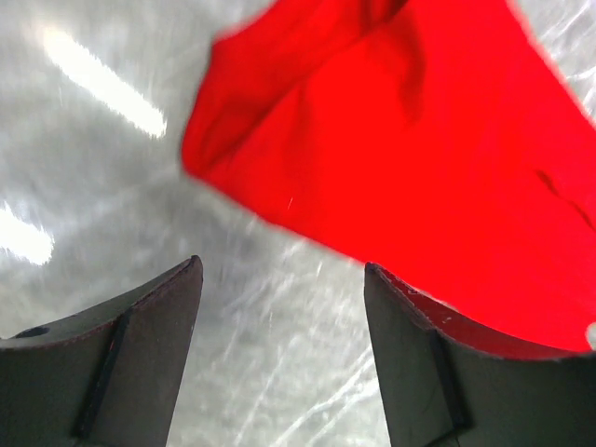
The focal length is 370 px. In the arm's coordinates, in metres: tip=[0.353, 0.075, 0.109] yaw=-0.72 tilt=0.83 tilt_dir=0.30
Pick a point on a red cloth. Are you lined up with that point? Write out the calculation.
Red cloth: at (411, 137)
Going straight down, the gripper lands at: (213, 226)
Offset right in the image ≈ 0.150 m
Offset up in the image ≈ 0.060 m
Image right, in the arm's axes = (cos(yaw), sin(yaw)) = (cos(-0.72), sin(-0.72)) = (0.752, -0.659)
Image up, in the arm's axes = (-sin(yaw), cos(yaw)) = (0.659, 0.752)
Move = offset right × image right + offset up × image up = 0.150 × (0.752, -0.659) + 0.060 × (0.659, 0.752) = (0.152, -0.054) m
New position = tip + move = (0.353, 0.075) + (0.152, -0.054) = (0.505, 0.021) m
Distance to move = √(0.152² + (-0.054)²) = 0.161 m
Lined up (within 0.02 m)? 0.161 ≥ 0.02, so no
